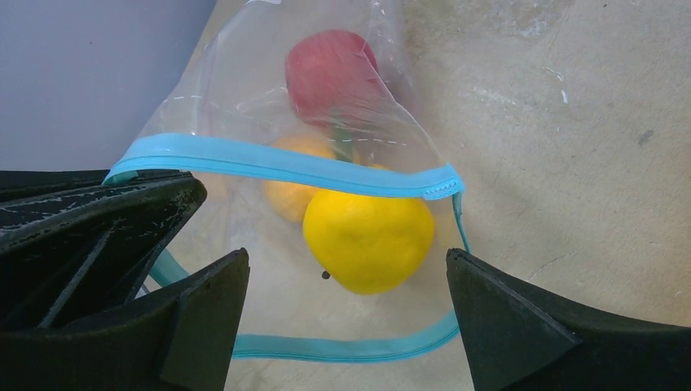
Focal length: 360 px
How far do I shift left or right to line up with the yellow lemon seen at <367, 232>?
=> right by 1.0 cm
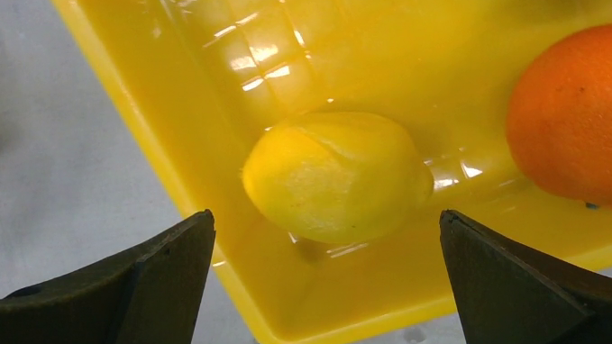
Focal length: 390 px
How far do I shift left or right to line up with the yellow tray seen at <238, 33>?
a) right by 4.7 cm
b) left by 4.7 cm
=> b)
